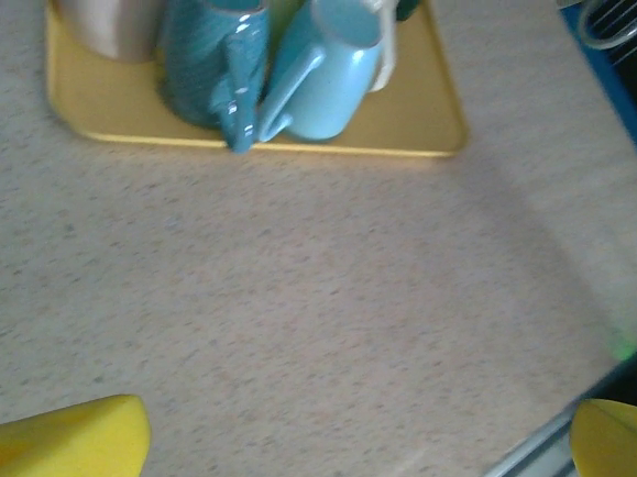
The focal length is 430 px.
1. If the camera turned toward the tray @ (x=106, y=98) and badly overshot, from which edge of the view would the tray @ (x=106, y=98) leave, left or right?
Right
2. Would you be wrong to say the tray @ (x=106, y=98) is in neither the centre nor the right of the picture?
No
